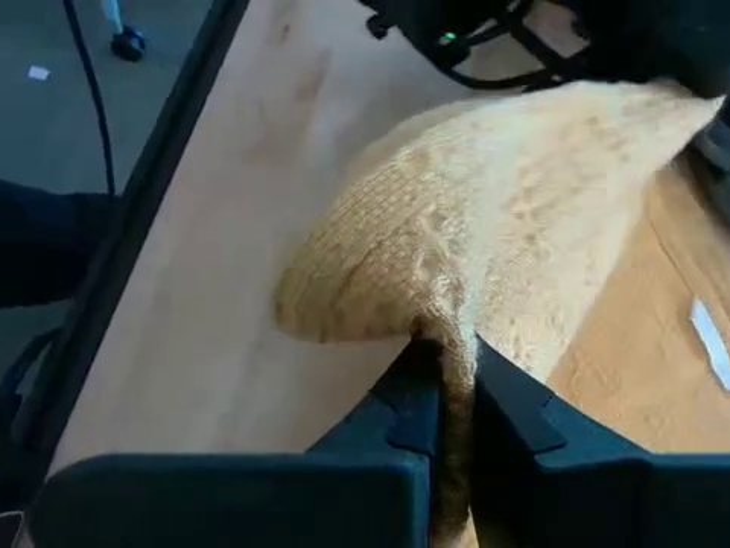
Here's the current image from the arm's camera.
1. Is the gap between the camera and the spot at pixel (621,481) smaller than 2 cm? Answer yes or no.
No
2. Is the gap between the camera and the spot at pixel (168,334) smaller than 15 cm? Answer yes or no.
No
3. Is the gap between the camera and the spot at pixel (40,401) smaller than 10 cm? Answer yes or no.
No
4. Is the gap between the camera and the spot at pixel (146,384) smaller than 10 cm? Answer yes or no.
No
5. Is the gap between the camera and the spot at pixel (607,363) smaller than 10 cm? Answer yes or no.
No
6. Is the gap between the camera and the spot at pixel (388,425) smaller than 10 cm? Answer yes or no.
Yes
